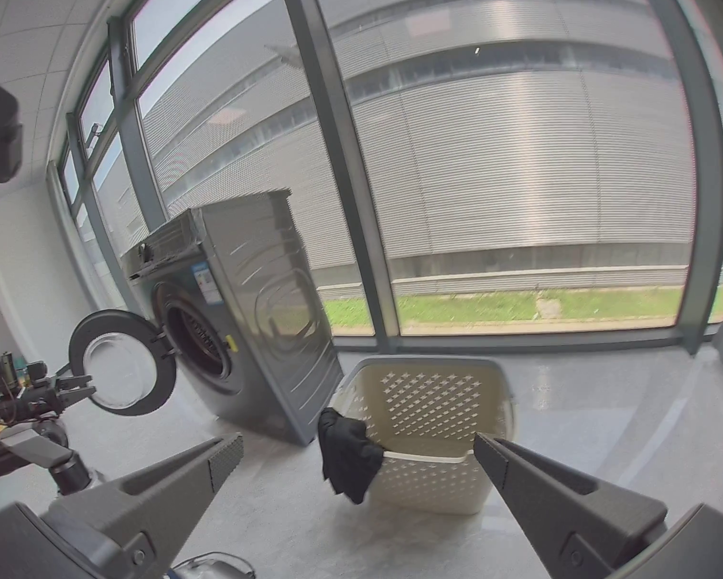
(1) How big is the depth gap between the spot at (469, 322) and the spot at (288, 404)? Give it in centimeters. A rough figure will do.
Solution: 36 centimeters.
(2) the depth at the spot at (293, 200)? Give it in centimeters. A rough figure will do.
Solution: 108 centimeters.
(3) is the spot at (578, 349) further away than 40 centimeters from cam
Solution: Yes.
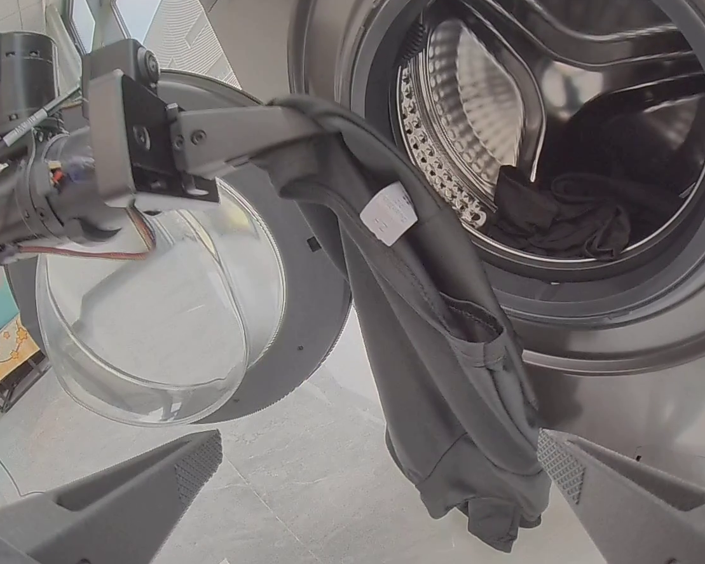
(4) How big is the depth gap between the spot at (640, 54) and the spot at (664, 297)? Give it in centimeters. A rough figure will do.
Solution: 7 centimeters.
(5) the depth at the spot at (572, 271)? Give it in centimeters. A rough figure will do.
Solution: 30 centimeters.
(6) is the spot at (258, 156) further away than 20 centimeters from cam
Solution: No.
